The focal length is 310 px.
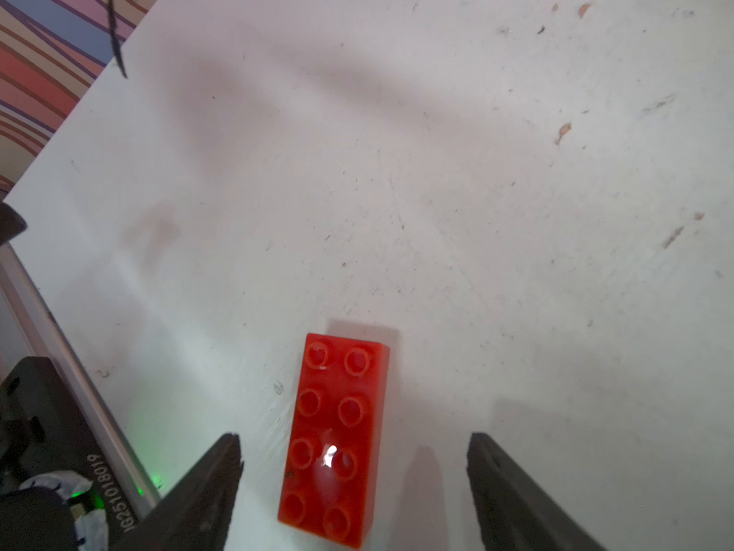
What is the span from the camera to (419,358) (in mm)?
129

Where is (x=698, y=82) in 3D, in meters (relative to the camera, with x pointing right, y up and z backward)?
(0.134, 0.073, -0.132)

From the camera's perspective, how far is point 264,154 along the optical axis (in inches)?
7.04

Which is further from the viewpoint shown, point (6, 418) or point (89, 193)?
point (89, 193)

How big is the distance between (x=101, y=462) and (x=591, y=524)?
8.29 inches

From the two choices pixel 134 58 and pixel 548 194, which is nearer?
pixel 548 194

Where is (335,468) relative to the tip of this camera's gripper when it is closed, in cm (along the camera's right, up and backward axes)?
(-0.5, -1.1, -1.0)

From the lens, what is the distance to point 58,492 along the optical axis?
0.130 m

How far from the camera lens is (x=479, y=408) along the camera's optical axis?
11.9 centimetres

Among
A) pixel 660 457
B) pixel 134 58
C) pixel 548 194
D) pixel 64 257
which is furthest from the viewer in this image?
pixel 134 58

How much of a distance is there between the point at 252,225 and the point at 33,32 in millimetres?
291

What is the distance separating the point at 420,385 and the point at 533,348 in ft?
0.148

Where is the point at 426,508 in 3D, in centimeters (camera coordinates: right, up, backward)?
(2.1, -7.9, -11.4)

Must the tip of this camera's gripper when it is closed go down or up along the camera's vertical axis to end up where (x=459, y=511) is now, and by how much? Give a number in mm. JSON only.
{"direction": "down", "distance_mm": 29}

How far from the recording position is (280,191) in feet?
0.556

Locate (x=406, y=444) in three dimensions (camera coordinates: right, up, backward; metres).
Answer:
(0.015, -0.061, -0.121)

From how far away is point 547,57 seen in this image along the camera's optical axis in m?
0.151

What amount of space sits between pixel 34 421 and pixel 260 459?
129mm

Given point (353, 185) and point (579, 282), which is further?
point (353, 185)

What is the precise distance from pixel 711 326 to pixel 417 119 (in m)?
0.138

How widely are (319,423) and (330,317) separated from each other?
4.5cm

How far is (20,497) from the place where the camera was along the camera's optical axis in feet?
0.390

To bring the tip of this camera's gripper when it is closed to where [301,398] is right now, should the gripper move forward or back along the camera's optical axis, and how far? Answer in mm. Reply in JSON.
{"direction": "forward", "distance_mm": 19}

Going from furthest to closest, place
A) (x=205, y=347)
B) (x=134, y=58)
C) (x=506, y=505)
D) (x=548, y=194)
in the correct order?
(x=134, y=58) → (x=205, y=347) → (x=548, y=194) → (x=506, y=505)

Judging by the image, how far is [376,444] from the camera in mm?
115

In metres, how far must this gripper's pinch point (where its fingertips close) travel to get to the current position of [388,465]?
0.036

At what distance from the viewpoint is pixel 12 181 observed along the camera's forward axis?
0.930 feet
